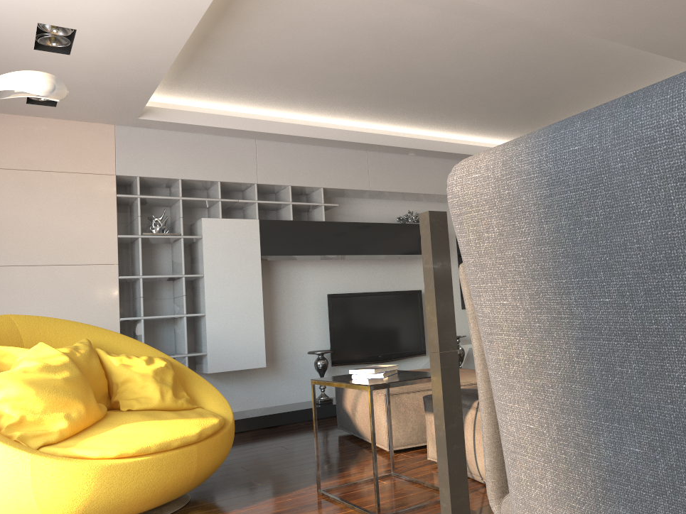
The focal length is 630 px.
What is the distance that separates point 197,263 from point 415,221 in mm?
2245

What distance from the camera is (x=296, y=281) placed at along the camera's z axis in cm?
610

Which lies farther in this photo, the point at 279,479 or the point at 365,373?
the point at 279,479

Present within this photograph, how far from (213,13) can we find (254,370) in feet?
10.5

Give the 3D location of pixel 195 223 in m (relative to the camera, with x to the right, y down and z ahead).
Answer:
(-1.26, -0.29, 5.56)

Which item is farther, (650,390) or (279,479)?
(279,479)

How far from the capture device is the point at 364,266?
6464 mm

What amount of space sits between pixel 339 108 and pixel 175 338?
241 centimetres

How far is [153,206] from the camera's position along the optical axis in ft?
18.3

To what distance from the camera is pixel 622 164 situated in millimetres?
337

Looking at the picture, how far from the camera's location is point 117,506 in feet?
8.93

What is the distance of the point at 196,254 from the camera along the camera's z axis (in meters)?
5.52

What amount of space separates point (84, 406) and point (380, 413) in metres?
1.70

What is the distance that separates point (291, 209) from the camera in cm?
575

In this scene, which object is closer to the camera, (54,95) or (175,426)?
(54,95)

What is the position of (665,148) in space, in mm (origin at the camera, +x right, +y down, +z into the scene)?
(170, -58, 313)

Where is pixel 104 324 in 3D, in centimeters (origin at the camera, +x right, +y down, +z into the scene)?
(-178, 50, 494)

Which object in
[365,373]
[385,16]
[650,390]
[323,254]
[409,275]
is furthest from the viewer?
[409,275]

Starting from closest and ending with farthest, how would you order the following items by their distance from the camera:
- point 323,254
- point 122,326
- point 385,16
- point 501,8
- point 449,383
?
point 449,383
point 501,8
point 385,16
point 122,326
point 323,254

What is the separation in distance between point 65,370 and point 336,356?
325 cm

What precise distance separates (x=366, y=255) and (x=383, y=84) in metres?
1.74

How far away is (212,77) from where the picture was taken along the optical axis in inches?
186

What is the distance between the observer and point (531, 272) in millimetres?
421
